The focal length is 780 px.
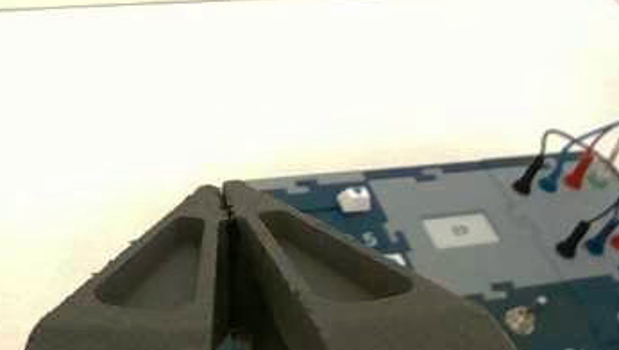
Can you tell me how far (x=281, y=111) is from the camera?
73.2 cm

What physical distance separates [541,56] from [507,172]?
328 mm

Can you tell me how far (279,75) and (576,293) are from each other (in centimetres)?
34.1

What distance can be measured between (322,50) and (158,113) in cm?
20.7

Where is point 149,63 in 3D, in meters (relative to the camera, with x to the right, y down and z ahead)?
(-0.155, -0.108, 0.734)

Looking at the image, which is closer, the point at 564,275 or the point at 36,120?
the point at 564,275

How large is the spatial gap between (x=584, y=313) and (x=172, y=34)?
0.448 meters

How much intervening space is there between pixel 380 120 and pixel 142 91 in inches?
8.95

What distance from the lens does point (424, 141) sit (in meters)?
0.753

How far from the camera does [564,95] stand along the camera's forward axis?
858 millimetres

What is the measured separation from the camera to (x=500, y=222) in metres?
0.578

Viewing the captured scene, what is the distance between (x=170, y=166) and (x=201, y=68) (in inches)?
5.42

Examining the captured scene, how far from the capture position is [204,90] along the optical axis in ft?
2.384

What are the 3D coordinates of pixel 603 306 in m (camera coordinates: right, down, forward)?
(0.184, 0.082, 0.549)

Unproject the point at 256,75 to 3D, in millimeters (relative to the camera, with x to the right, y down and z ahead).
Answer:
(-53, -98, 758)

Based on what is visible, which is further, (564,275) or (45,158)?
(45,158)

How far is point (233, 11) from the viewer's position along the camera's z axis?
0.825 meters

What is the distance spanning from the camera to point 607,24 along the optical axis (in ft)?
3.219

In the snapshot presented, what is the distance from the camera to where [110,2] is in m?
0.778

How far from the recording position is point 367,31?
85.8cm
